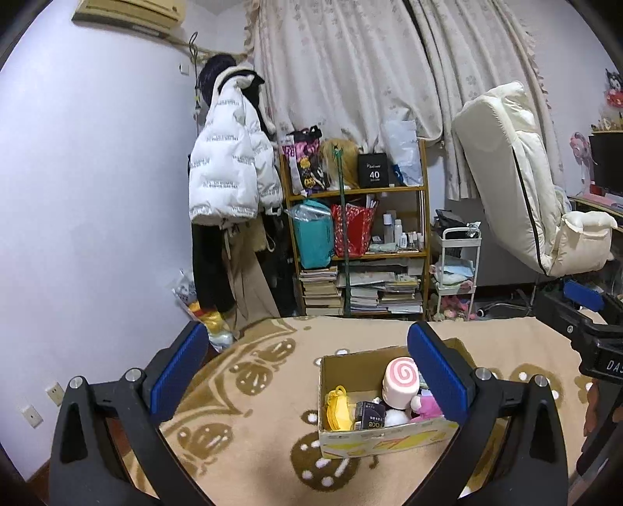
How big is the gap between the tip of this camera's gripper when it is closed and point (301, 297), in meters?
1.20

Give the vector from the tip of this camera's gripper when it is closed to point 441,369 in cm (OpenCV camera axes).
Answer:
(5.0, 0.8, -5.9)

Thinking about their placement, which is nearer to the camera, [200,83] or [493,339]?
[493,339]

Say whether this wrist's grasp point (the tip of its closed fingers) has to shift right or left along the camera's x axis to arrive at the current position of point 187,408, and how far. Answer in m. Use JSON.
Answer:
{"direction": "left", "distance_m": 0.254}

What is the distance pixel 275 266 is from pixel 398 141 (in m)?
0.91

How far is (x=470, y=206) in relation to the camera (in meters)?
1.16

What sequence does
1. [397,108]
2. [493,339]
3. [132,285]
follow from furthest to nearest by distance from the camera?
1. [397,108]
2. [132,285]
3. [493,339]

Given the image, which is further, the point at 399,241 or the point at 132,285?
the point at 399,241

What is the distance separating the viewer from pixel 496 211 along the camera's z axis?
2.723 feet

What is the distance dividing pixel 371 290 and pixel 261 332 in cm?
73.4

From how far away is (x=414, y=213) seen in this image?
1.25 m

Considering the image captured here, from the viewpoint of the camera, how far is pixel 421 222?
123.0cm

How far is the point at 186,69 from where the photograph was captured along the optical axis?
1.08 meters

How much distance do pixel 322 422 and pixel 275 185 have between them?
3.213 ft

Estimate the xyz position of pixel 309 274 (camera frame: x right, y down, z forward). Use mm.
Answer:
(6, 106, 1226)

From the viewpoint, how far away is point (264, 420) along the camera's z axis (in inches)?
13.94

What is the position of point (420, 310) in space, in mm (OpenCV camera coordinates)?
(597, 302, 1158)

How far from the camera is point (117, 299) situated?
32.12 inches

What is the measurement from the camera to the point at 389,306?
122.0cm

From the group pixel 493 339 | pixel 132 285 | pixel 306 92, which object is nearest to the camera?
pixel 493 339

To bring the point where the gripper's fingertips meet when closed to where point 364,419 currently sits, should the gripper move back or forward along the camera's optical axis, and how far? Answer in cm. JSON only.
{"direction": "forward", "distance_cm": 13.7}

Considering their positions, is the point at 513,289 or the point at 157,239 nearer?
the point at 157,239

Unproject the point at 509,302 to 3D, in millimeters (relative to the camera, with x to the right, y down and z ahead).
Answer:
(1297, 310, 1123)

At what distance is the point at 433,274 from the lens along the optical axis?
1.06 metres

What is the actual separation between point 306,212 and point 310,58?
0.96 m

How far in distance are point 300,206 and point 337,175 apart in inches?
9.37

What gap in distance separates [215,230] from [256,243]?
0.747 ft
